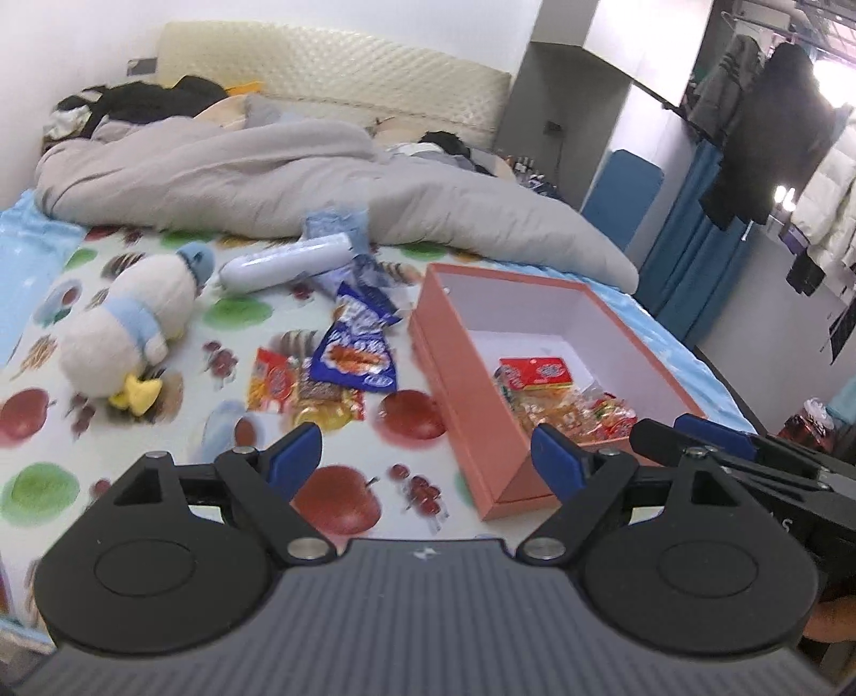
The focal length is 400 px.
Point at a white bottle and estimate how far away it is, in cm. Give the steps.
Position in the image: (310, 257)
Opposite edges: (281, 246), (290, 281)
Apparent span = √((290 - 281)² + (281 - 246)²) = 36 px
Actual span ≈ 5.6 cm
Distance = focal length · actual span / apparent span = 400 · 5.6 / 36 = 62.2 cm
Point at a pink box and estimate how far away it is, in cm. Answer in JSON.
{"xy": [461, 346], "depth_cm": 45.2}
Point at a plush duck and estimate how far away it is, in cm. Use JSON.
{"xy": [108, 344], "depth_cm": 30.9}
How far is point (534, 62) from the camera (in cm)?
176.1
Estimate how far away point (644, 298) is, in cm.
239.7
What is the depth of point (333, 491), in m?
0.37
